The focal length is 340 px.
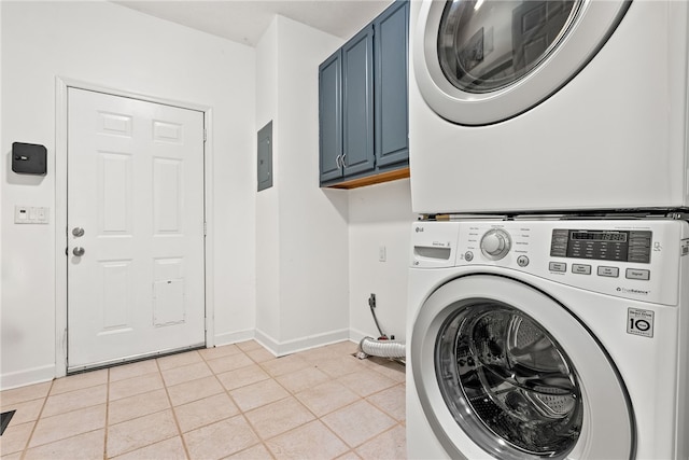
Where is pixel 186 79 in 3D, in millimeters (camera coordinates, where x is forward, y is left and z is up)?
(2543, 1195, 1142)

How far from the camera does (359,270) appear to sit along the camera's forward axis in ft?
8.80

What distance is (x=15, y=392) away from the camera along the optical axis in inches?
75.3

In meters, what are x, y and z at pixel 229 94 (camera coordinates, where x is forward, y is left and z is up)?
(2.71, 0.93, 1.10)

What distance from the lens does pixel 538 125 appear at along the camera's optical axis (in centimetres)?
80

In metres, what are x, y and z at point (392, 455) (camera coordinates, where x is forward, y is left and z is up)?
(1.33, -0.19, -0.89)

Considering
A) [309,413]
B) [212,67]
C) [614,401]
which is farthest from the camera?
[212,67]

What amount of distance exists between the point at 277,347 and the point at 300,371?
357mm

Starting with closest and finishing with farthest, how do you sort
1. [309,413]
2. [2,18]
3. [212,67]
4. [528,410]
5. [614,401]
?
[614,401], [528,410], [309,413], [2,18], [212,67]

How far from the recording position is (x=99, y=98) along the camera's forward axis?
7.41ft

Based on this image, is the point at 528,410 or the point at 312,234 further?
the point at 312,234

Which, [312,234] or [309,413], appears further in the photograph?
[312,234]

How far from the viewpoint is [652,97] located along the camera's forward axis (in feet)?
2.10

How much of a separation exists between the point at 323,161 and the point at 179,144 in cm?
109

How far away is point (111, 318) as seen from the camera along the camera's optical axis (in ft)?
7.51

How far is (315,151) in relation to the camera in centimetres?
262

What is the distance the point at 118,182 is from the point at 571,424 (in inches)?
106

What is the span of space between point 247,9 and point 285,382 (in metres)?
2.52

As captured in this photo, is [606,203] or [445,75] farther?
[445,75]

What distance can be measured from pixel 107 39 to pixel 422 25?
2.31 metres

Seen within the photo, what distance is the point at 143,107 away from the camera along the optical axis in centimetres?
240

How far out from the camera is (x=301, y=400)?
1770 mm

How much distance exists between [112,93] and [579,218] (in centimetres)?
277
